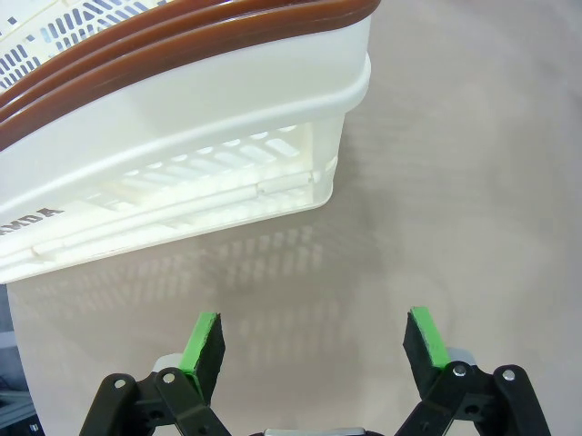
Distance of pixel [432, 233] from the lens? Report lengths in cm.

Approximately 24.5 centimetres.

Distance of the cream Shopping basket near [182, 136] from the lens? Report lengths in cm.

Approximately 9.0 centimetres.

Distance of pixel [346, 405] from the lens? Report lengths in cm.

Approximately 23.0 centimetres.

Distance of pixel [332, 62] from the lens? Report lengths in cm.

Approximately 7.3 centimetres.

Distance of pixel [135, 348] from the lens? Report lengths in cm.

Approximately 24.7 centimetres.

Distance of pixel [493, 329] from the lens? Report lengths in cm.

Approximately 22.9 centimetres.

